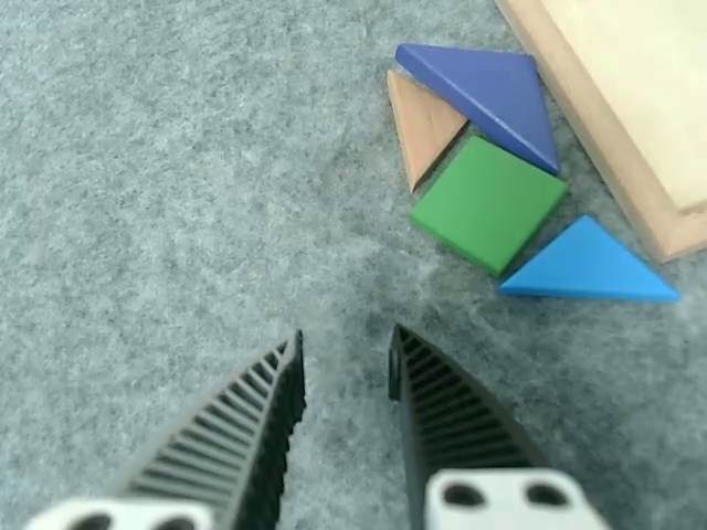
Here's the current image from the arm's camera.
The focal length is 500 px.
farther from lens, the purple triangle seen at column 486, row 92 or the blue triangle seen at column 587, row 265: the purple triangle
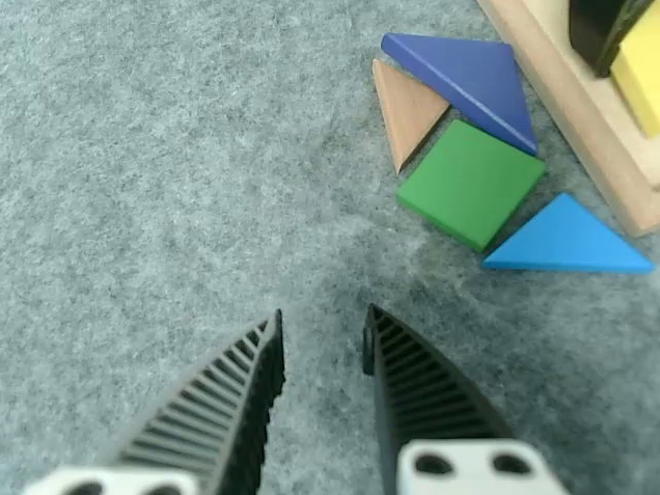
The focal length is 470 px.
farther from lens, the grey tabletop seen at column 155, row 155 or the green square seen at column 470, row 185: the grey tabletop
